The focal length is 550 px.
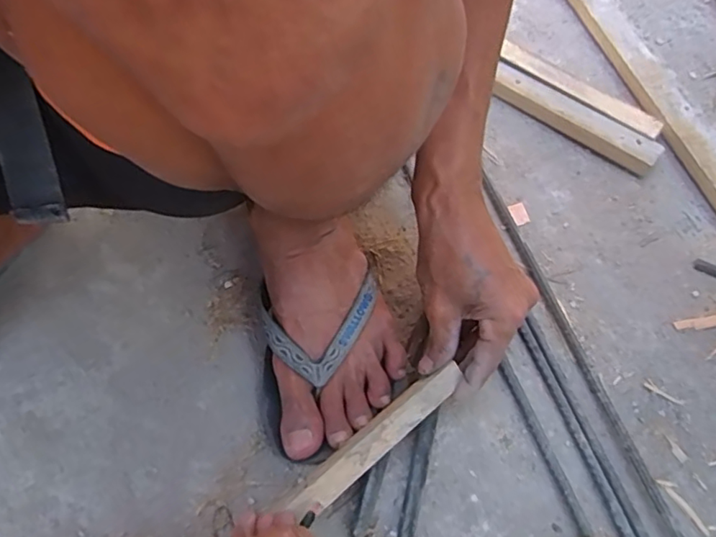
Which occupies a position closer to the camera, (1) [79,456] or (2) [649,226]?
(1) [79,456]

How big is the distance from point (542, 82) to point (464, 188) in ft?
0.93

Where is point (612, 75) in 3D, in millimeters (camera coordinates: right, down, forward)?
(303, -229, 636)

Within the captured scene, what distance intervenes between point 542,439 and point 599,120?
345 mm

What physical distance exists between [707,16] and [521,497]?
645mm

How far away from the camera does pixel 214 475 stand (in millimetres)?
458

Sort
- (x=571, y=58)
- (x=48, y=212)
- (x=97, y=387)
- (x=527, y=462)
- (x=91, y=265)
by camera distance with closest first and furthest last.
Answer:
1. (x=48, y=212)
2. (x=527, y=462)
3. (x=97, y=387)
4. (x=91, y=265)
5. (x=571, y=58)

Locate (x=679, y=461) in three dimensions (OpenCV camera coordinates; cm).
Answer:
(26.2, 15.7, 43.1)

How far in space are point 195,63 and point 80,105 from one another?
0.08 m

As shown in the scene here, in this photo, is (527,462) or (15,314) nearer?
(527,462)

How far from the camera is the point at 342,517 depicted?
0.44m

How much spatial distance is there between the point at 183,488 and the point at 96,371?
0.14 meters

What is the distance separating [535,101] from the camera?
603 millimetres

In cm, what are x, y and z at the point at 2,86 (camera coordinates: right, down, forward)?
(-16.4, -8.5, 27.2)

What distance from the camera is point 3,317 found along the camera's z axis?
54.6 cm

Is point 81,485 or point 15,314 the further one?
point 15,314

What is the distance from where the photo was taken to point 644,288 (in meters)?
0.50

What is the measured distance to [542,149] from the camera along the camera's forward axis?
0.60m

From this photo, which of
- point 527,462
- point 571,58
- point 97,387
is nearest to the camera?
point 527,462

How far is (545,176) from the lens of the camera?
578 mm

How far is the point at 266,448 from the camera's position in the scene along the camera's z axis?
1.529 feet

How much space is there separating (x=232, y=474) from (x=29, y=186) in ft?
0.89

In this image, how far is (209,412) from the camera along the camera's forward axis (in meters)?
0.48
